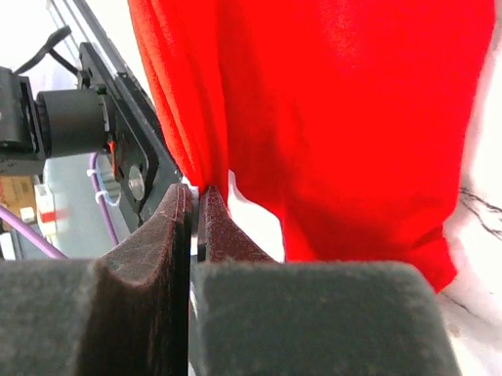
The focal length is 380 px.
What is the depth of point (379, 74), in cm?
11.9
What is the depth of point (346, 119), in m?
0.13
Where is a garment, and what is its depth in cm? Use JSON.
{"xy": [313, 39], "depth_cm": 13.4}
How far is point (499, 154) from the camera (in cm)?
10.6
